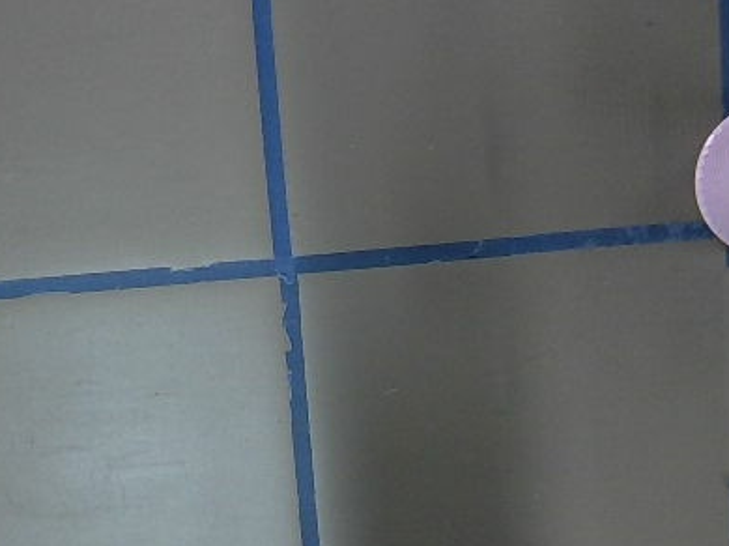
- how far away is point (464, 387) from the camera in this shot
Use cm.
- roughly 48.4 centimeters
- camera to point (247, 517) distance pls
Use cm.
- roughly 47.8 centimeters
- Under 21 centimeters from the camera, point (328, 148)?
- no
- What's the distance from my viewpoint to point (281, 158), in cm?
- roughly 47.3 centimeters
